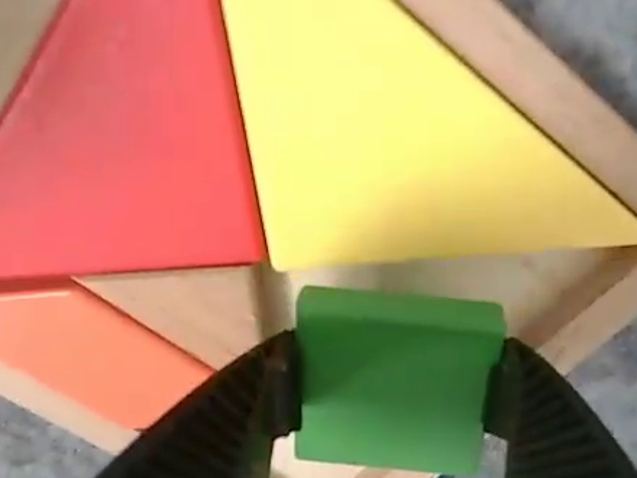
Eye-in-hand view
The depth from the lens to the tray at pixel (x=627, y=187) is 11.1 cm.
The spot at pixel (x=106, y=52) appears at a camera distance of 11.1 cm.
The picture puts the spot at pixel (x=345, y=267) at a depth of 13.1 cm.
